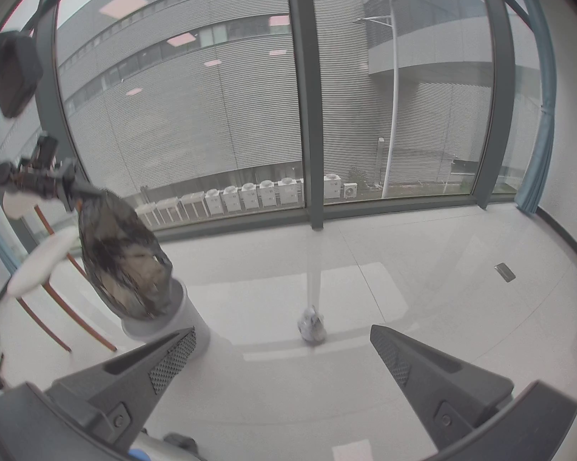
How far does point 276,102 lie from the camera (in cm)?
72.4

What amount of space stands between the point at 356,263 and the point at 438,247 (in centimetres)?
48.2

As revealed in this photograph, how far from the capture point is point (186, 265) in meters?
0.85

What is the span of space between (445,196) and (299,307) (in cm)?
130.9

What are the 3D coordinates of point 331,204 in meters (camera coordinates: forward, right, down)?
(1.069, 0.255, -0.151)

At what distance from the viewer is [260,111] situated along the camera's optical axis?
0.74m

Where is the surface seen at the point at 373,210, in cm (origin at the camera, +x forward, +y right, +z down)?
(105.7, 51.3, -12.1)

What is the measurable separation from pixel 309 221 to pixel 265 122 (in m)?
0.57

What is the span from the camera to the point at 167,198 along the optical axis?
3.098 feet

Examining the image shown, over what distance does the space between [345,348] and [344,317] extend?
10.9cm

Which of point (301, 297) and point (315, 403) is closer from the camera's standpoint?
point (315, 403)

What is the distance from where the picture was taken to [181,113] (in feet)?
2.29

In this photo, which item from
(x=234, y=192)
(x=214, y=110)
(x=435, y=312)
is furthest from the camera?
(x=234, y=192)

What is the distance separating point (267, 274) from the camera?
0.78 m

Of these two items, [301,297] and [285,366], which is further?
[301,297]

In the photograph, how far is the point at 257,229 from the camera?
1.04 meters

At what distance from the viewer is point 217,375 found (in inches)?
17.70

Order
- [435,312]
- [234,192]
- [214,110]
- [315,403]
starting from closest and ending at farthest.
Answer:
1. [315,403]
2. [435,312]
3. [214,110]
4. [234,192]

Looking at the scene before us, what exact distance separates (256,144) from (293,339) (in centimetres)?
84.2

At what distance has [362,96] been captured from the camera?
0.75 m

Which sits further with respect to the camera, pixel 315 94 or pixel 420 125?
pixel 420 125

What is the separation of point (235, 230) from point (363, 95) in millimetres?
985

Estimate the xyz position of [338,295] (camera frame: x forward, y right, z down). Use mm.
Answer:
(661, 191, 244)
